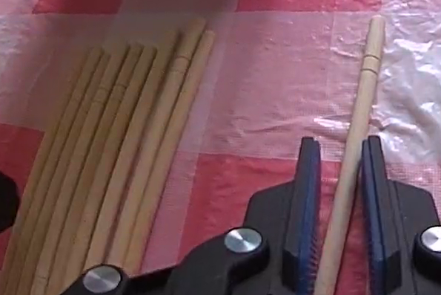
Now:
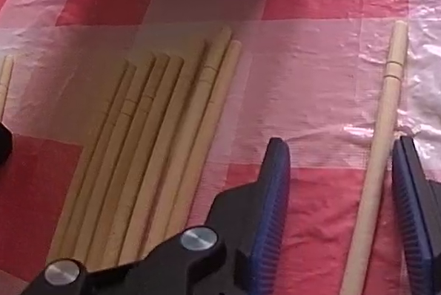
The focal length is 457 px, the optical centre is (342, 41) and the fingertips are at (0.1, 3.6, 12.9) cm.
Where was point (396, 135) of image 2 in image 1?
[369, 129]
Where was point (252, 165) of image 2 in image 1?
[222, 155]
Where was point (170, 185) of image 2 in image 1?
[140, 173]
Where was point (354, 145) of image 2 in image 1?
[324, 137]
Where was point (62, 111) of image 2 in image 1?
[36, 98]
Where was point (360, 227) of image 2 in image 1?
[335, 220]
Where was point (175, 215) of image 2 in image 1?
[145, 204]
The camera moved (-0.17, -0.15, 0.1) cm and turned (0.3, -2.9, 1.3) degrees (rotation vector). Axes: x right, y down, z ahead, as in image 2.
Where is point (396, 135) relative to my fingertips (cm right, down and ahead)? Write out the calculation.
Same point in image 1: (369, 129)
Lens distortion: small
Corrected for the turn = (369, 129) rotated by (-0.3, 2.9, -1.3) degrees = (394, 131)
Parallax in y = 131 − 135 = -4 px, too small to triangulate
Depth by eye ≈ 13.5 cm
Right of the camera = (x − centre x) × depth ÷ focal length = (396 − 342) × 13.5 ÷ 457 = 1.6 cm
Down from the camera = (y − centre y) × depth ÷ focal length = (135 − 41) × 13.5 ÷ 457 = 2.8 cm
Offset = (right, down, depth) − fingertips = (1.6, 2.8, 13.5) − (0.1, 3.6, 12.9) = (1.5, -0.8, 0.6) cm
Between the fingers? maybe
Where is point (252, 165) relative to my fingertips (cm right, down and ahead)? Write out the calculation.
Same point in image 1: (222, 155)
Lens distortion: small
Corrected for the turn = (222, 155) rotated by (-0.3, 2.9, -1.3) degrees = (249, 159)
Parallax in y = 159 − 165 = -6 px, too small to triangulate
Depth by eye ≈ 13.7 cm
Right of the camera ≈ -2.8 cm
Down from the camera ≈ 3.9 cm
Offset = (right, down, depth) − fingertips = (-2.8, 3.9, 13.7) − (0.1, 3.6, 12.9) = (-2.9, 0.3, 0.8) cm
Between the fingers? maybe
